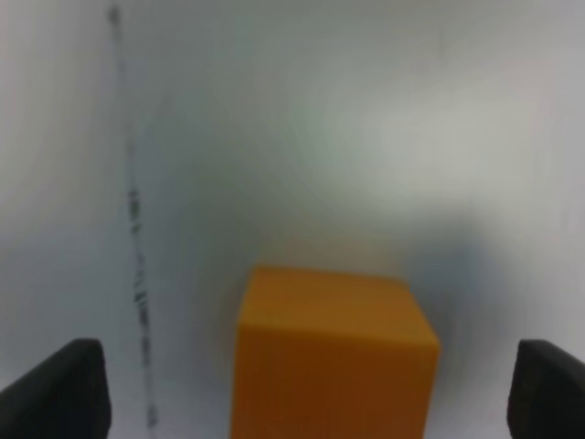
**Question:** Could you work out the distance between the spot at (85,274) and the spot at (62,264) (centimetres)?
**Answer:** 0.7 cm

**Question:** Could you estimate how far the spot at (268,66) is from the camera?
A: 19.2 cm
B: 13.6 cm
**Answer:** B: 13.6 cm

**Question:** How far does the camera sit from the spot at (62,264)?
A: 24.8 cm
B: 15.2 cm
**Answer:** B: 15.2 cm

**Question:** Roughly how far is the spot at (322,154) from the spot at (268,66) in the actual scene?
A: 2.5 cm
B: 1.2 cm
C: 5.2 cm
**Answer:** A: 2.5 cm

